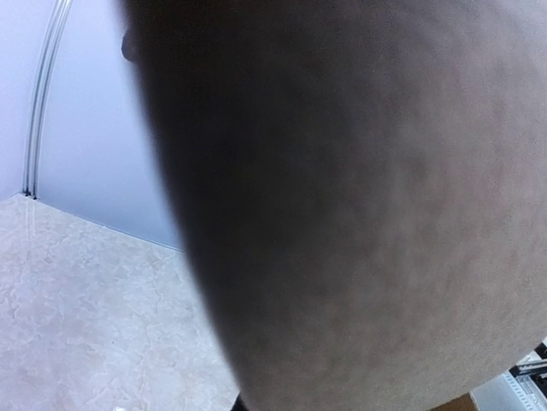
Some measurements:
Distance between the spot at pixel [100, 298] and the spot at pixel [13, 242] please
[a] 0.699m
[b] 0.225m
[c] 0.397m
b
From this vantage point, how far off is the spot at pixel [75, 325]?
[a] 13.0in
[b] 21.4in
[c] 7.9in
a
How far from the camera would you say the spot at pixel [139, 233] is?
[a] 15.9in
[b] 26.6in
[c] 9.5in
b
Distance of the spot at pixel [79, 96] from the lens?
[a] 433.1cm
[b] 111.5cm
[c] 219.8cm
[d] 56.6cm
d
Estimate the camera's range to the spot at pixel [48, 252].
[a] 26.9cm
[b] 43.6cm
b
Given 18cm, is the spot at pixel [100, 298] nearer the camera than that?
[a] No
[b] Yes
a
